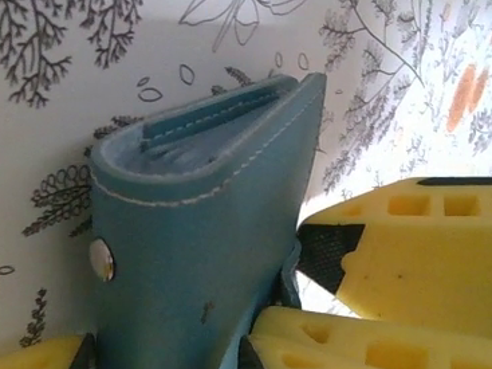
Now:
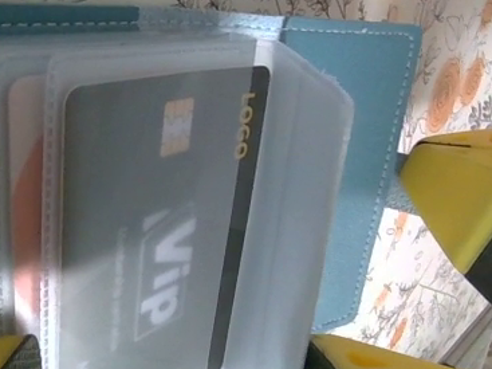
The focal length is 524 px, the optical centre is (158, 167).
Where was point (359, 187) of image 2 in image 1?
hidden
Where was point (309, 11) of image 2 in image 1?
out of view
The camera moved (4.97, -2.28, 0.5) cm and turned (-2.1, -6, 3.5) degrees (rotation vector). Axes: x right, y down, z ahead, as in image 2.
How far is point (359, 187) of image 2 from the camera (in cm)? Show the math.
In image 1: hidden, so can't triangulate
Depth ≈ 16.0 cm
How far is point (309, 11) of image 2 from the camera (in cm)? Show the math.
In image 1: out of view, so can't triangulate
Depth ≈ 15.6 cm
